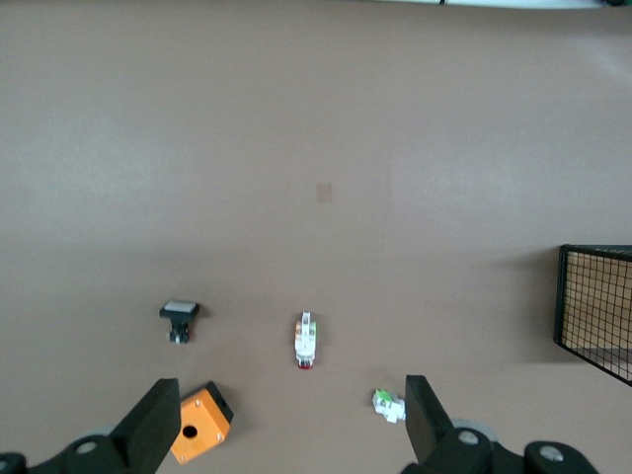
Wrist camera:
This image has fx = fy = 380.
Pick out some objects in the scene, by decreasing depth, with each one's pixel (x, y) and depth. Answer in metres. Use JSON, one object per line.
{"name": "black plastic part", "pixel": [212, 389], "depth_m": 0.596}
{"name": "white toy car", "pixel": [385, 403], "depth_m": 0.574}
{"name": "white toy car", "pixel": [305, 329], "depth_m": 0.567}
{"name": "black plastic part", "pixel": [180, 320], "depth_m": 0.567}
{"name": "black wire mesh basket", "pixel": [593, 308], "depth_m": 0.551}
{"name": "orange block", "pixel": [205, 416], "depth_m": 0.546}

